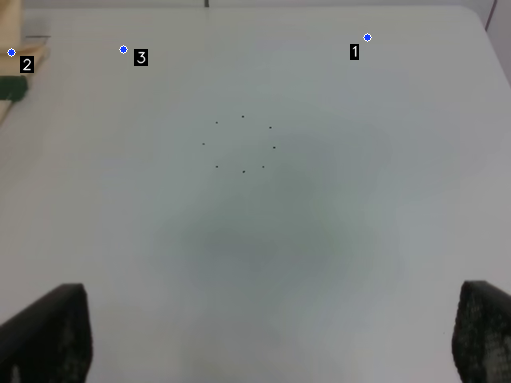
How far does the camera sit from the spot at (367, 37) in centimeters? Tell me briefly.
67.7 cm.
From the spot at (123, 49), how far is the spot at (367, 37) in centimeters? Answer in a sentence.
I'd say 33.3 cm.
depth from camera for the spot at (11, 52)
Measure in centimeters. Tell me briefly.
63.0 cm from the camera.
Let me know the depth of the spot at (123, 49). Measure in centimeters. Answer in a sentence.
The spot at (123, 49) sits about 65.6 cm away.
